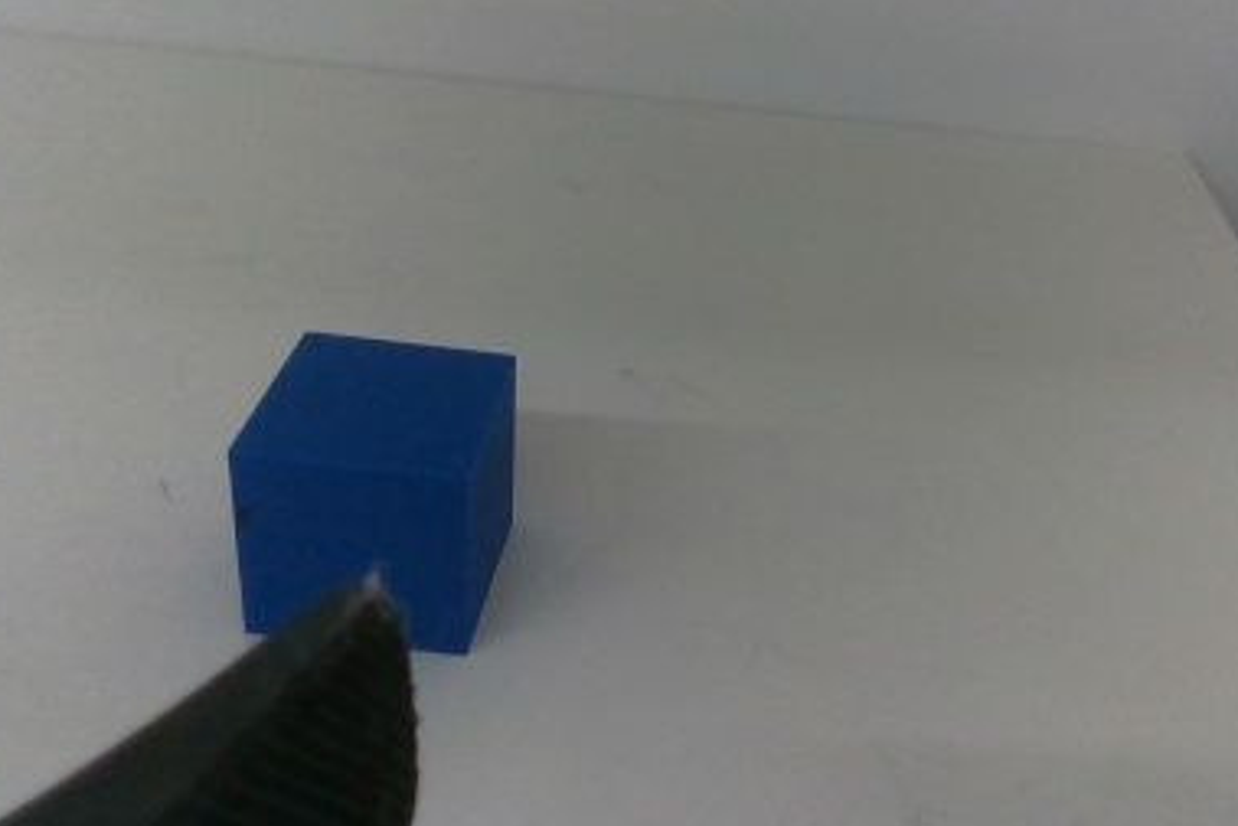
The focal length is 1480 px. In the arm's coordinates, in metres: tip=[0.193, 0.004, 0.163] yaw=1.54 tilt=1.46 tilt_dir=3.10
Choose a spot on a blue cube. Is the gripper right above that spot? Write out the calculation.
Blue cube: pixel (374, 452)
Going straight down, the gripper lands: below the image
Gap right in the image ≈ -0.085 m
Gap up in the image ≈ 0.176 m
Image right, in the arm's axes = (cos(yaw), sin(yaw)) = (cos(1.54), sin(1.54)) = (0.031, 1.000)
Image up, in the arm's axes = (-sin(yaw), cos(yaw)) = (-1.000, 0.031)
Move = gap right × image right + gap up × image up = -0.085 × (0.031, 1.000) + 0.176 × (-1.000, 0.031) = (-0.179, -0.080) m
New position = tip + move = (0.193, 0.004) + (-0.179, -0.080) = (0.014, -0.076) m
Length of the move = √((-0.179)² + (-0.080)²) = 0.196 m
Lined up (within 0.02 m)? 0.196 ≥ 0.02, so no
